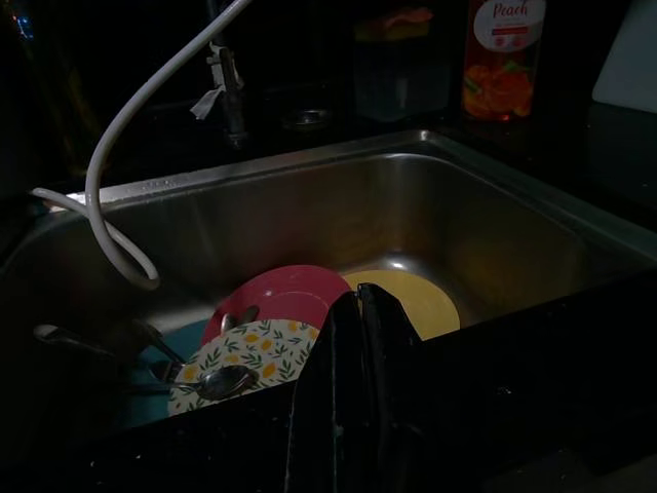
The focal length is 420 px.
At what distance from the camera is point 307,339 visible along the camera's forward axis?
50.5 cm

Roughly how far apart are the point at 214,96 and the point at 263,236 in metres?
0.194

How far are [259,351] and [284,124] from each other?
0.316 meters

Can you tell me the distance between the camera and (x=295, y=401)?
0.227ft

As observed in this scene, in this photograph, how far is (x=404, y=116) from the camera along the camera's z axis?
61.2 cm

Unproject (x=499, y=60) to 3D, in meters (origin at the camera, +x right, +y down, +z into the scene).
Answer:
(0.210, -0.219, 0.513)

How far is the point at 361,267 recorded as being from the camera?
2.095 feet

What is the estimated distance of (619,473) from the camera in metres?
0.156

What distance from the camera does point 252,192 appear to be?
554 mm

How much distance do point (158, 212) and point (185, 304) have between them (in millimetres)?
140

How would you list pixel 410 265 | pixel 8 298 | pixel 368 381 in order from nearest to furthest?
1. pixel 368 381
2. pixel 8 298
3. pixel 410 265

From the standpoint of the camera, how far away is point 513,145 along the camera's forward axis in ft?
1.579

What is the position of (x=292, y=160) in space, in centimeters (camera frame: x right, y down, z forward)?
(-5.0, -10.5, 56.4)

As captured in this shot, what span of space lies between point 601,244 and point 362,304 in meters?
0.332

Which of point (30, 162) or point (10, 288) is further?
point (30, 162)

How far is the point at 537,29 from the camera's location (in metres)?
0.491

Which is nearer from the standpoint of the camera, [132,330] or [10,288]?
[10,288]

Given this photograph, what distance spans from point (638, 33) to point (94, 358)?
79.0cm

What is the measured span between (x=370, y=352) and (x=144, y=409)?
1.565 ft

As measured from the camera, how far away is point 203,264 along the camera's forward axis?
1.893 ft

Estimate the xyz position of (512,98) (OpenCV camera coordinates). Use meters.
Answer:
(0.234, -0.178, 0.530)

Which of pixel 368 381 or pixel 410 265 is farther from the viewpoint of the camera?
pixel 410 265

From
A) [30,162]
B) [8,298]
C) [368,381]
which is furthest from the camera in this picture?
[30,162]
